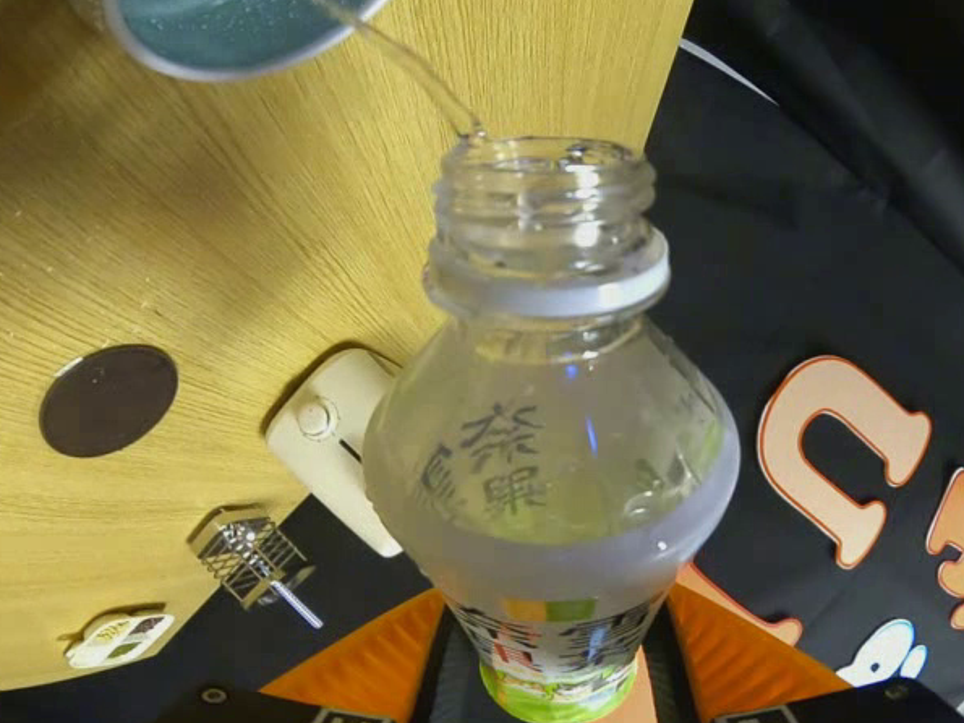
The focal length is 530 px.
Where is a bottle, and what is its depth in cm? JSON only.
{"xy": [550, 433], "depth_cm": 7.3}
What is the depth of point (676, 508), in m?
0.076
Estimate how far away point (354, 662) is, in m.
0.095
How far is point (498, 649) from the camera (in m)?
0.102
